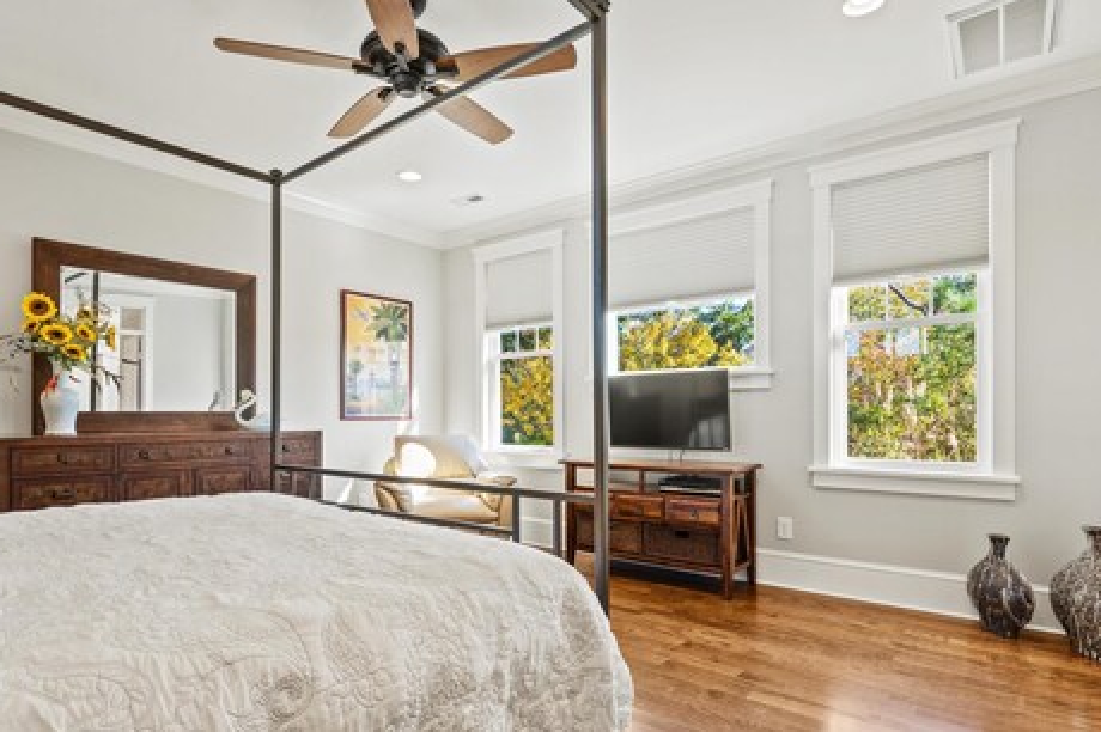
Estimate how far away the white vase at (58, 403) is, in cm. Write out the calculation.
Edges: (61, 371), (60, 435)
Real span ≈ 32.4 cm
Span in pixels = √((61 − 60)² + (435 − 371)²) = 64 px
Focal length ≈ 630 px
Depth = focal length × real span / span in pixels = 630 × 32.4 / 64 = 318.9 cm
